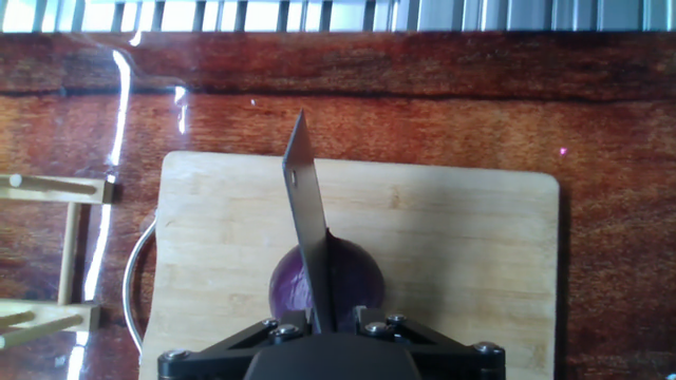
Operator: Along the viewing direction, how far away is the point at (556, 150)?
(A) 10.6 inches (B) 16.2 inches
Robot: B
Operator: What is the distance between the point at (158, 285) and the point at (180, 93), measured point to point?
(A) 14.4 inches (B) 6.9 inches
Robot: B
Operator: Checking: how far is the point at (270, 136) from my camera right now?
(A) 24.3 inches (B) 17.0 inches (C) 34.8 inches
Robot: B
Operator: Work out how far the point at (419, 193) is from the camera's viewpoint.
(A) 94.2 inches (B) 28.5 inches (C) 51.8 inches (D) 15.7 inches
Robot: D
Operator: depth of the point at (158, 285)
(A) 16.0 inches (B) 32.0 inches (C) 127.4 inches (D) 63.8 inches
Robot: A
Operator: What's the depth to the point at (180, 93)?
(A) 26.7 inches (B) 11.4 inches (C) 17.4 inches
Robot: C
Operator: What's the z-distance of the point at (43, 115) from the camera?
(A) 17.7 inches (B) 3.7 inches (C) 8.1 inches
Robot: A
